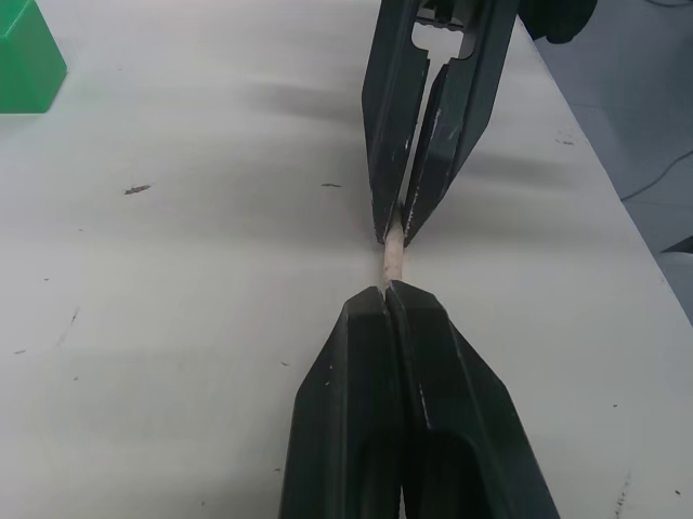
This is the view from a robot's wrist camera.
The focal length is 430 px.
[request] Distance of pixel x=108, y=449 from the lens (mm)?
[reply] 89mm
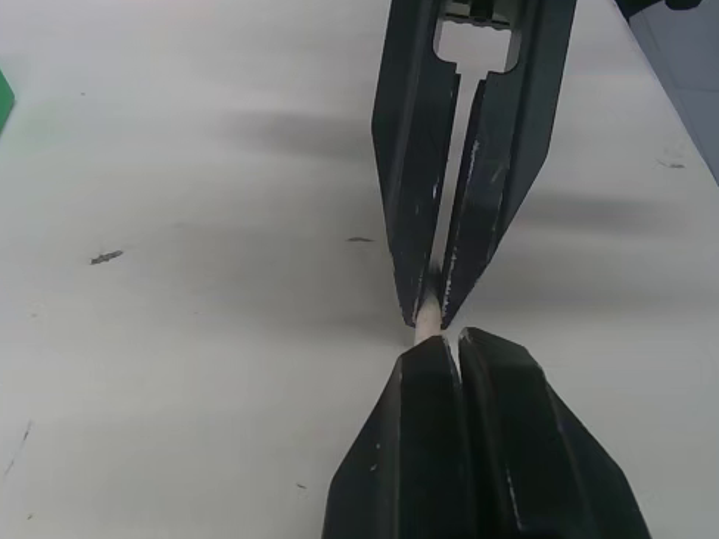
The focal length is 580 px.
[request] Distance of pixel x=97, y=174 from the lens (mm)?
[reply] 167mm
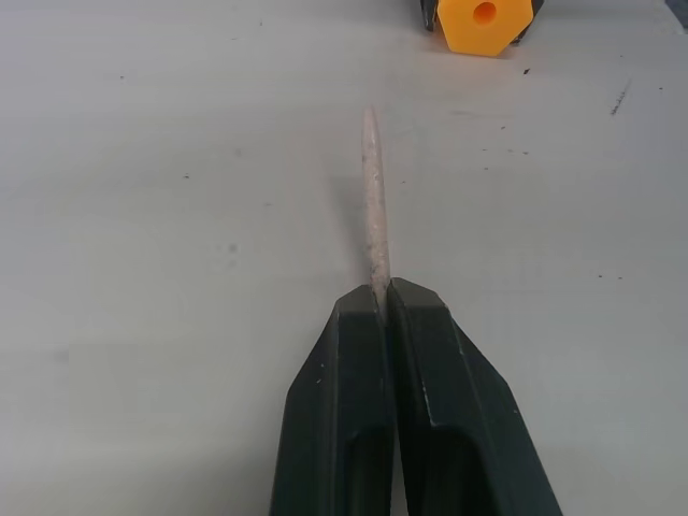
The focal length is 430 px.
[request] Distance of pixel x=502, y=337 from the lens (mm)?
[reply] 102mm
